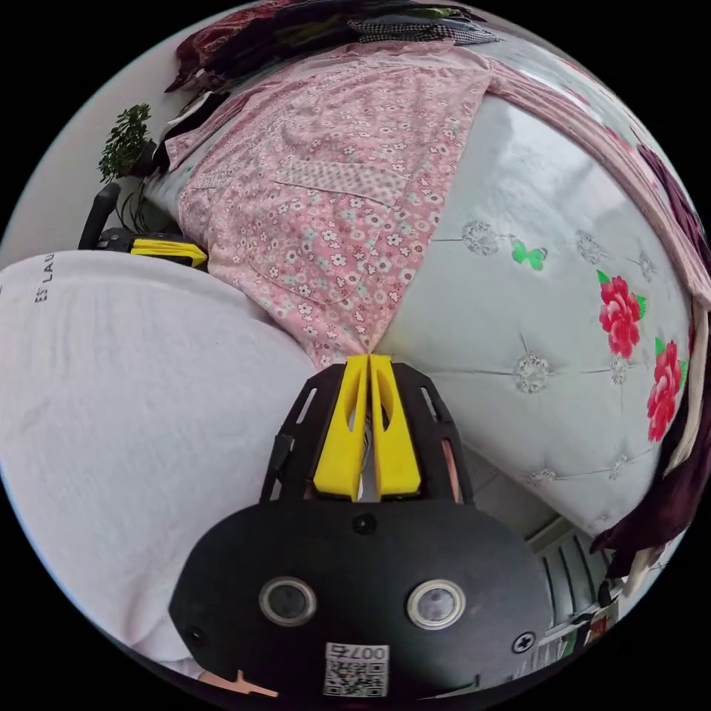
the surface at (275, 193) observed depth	16.6 cm.
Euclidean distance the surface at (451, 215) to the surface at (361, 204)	7.3 cm.
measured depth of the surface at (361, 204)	14.2 cm.
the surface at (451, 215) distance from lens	13.1 cm.
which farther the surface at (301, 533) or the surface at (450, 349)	The surface at (450, 349).
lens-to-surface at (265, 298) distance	18.6 cm.
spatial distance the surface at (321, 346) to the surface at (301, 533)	15.5 cm.
